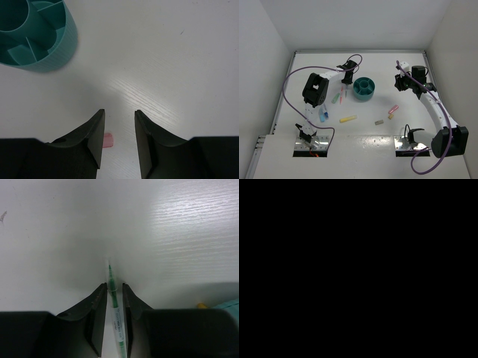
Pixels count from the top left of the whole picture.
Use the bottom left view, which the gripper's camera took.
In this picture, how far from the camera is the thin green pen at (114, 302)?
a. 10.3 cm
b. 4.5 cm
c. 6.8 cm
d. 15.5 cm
d
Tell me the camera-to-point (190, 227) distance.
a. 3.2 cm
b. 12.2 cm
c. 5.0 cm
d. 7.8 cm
b
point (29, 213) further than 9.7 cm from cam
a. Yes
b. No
a
